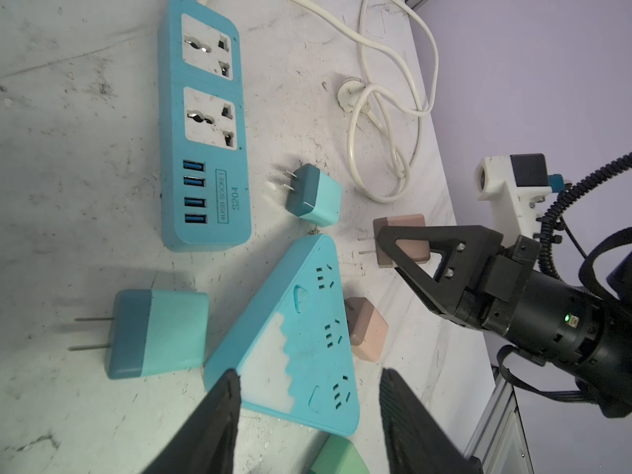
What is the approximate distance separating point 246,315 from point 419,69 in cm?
51.9

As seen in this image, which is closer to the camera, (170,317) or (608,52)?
(170,317)

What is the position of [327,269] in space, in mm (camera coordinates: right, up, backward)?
(9, -25, -221)

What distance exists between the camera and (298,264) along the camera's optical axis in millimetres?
201

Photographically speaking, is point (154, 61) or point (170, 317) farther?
point (154, 61)

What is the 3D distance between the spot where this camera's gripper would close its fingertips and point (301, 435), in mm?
163

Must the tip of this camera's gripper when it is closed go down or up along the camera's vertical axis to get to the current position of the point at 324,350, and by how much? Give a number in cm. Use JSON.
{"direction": "down", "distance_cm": 3.0}

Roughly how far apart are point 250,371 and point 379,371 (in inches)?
7.57

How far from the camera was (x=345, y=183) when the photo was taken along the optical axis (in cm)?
30.4

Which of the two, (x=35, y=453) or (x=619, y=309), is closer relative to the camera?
(x=35, y=453)

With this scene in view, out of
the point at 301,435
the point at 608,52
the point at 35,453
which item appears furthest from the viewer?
the point at 608,52

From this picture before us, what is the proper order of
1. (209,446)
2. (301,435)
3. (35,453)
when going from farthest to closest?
(301,435)
(35,453)
(209,446)

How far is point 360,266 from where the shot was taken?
300 millimetres

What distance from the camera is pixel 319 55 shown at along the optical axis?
30.9 centimetres

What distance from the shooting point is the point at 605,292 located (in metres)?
0.20

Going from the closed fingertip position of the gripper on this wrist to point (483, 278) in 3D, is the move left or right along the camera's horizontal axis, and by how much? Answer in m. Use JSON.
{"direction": "right", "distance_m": 0.120}

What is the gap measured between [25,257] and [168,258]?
0.07 meters

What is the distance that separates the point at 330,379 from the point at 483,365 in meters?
0.41

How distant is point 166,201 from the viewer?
16.5 centimetres

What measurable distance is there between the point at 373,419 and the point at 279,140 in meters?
0.28

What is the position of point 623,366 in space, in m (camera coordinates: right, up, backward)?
(0.197, -0.078, -0.173)

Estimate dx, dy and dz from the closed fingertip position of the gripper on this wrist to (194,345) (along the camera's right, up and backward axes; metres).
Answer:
(-0.069, -0.009, -0.060)

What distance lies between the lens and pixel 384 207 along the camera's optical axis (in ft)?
1.15

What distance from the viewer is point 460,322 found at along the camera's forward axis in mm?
203

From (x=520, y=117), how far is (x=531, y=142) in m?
0.04

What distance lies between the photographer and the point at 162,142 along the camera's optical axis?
173mm

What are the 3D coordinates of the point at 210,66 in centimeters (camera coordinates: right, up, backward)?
(-7.3, 11.0, -18.2)
